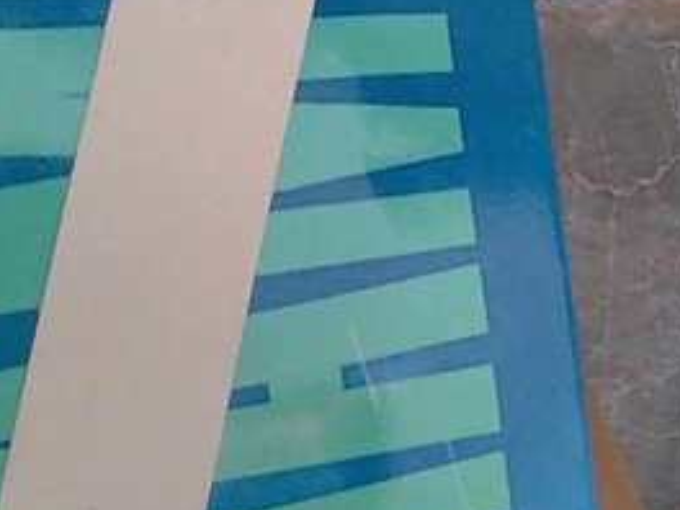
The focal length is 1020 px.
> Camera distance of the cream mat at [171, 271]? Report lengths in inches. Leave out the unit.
5.4
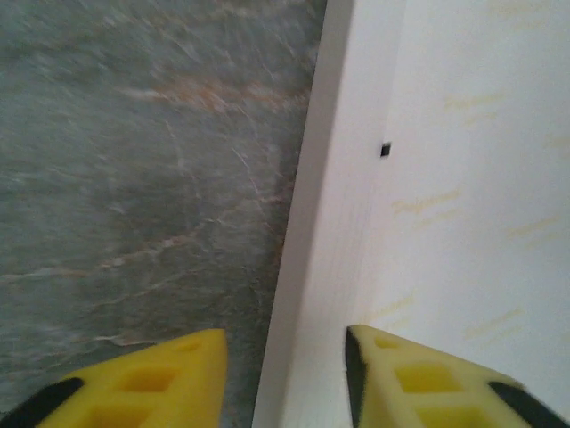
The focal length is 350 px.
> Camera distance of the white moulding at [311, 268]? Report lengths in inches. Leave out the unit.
4.2
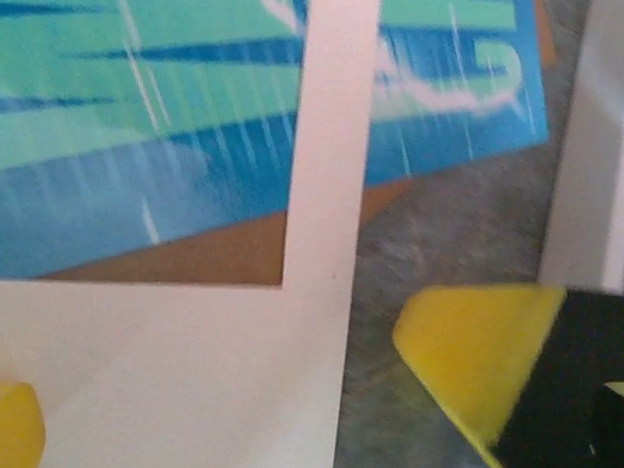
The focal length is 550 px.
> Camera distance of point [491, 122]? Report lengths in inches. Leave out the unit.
7.7
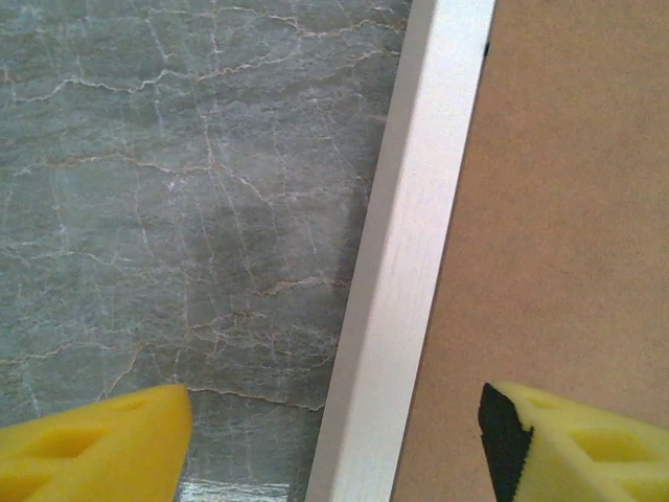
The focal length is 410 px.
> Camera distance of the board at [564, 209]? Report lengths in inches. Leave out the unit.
5.8
